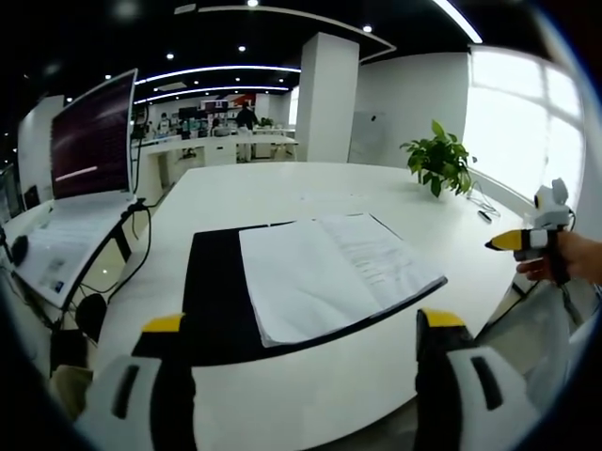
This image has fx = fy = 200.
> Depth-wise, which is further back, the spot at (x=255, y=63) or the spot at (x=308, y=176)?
spot at (x=255, y=63)
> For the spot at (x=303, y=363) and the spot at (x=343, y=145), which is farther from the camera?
spot at (x=343, y=145)
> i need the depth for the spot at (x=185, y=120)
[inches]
167.4
